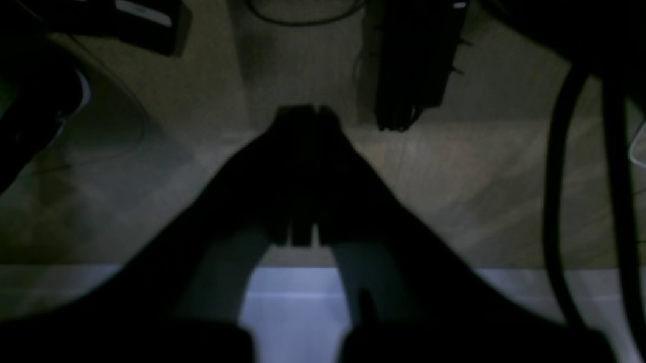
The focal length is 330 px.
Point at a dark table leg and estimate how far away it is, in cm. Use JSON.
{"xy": [418, 59], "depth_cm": 57.4}
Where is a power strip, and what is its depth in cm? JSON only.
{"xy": [85, 3], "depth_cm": 54.0}
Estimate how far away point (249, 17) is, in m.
0.583
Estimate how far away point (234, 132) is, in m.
0.772
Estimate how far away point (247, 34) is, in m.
0.605
